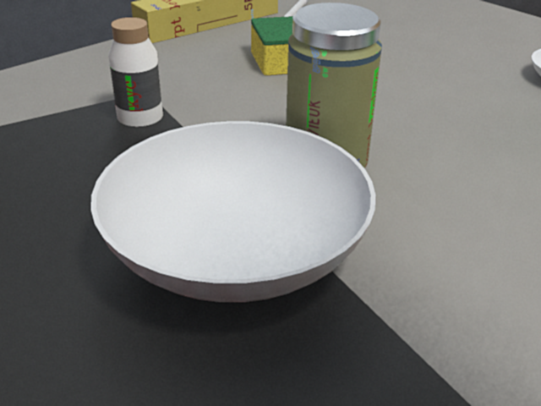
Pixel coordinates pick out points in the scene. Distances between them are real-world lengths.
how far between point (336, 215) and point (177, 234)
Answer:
11 centimeters
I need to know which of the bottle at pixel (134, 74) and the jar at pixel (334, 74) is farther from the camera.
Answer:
The bottle
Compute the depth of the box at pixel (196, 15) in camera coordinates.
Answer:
78 centimeters
